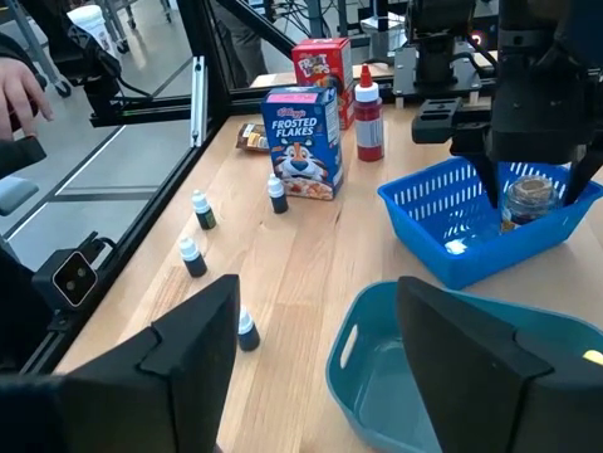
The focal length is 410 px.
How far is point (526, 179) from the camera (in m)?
0.35
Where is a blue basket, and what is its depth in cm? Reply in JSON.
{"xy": [444, 214], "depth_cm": 41.6}
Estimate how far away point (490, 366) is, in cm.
6.6
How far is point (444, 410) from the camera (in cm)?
8.2
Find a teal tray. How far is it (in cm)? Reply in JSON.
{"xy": [368, 375], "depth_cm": 30.0}
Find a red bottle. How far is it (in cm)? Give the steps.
Location: (368, 117)
Endpoints: (366, 65), (370, 161)
Apparent size = √((370 − 366)² + (161 − 65)²) = 96 px
Physical size ≈ 11.7 cm
Depth = focal length × physical size ÷ apparent size = 410 × 11.7 ÷ 96 = 50.0 cm
